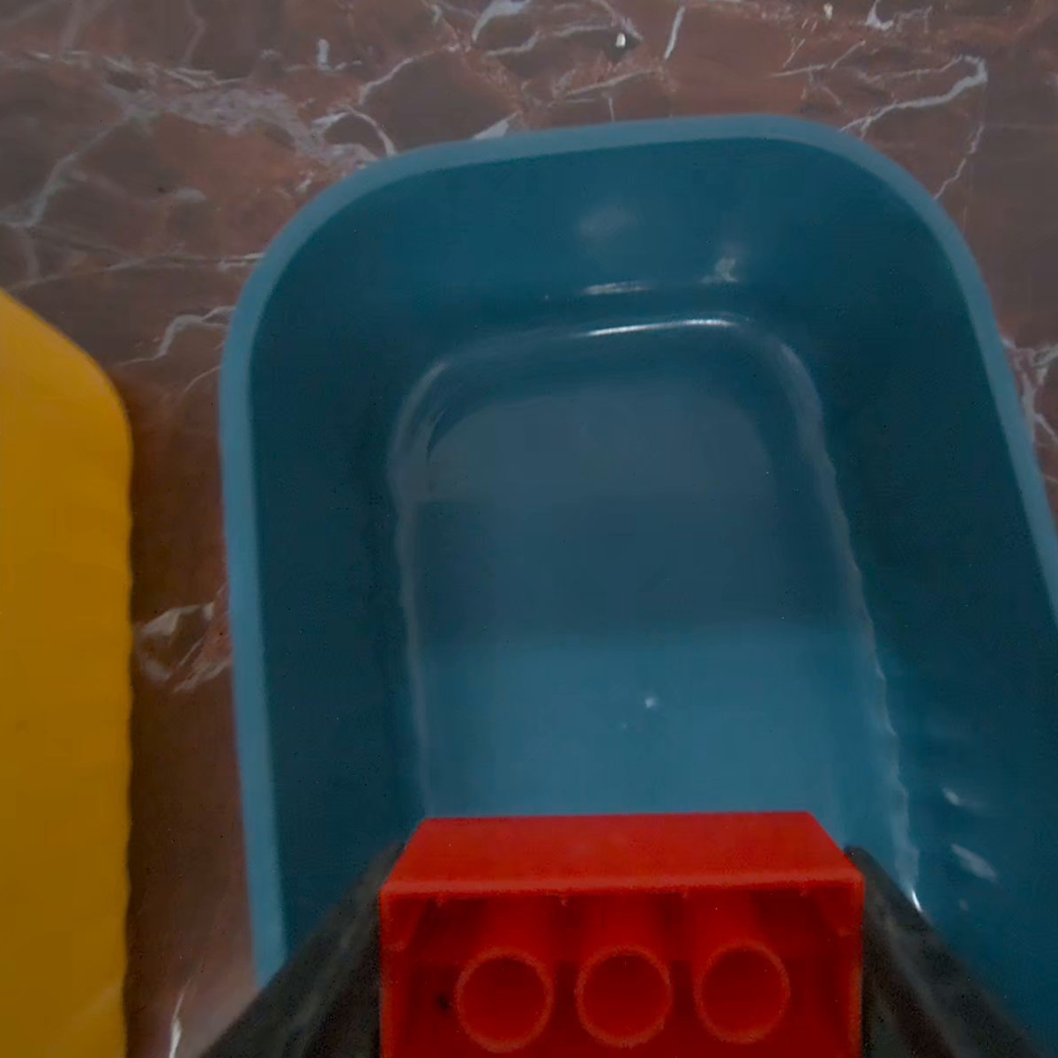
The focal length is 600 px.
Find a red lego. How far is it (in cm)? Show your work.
Position in the image: (575, 935)
Edge pixels: (381, 935), (860, 935)
Span in the image = 860 - 381 = 479 px
Actual span ≈ 5.8 cm
Depth = focal length · actual span / span in the image = 600 · 5.8 / 479 = 7.3 cm
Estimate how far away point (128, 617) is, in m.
0.170
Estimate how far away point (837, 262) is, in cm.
15.7
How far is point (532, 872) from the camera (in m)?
0.072
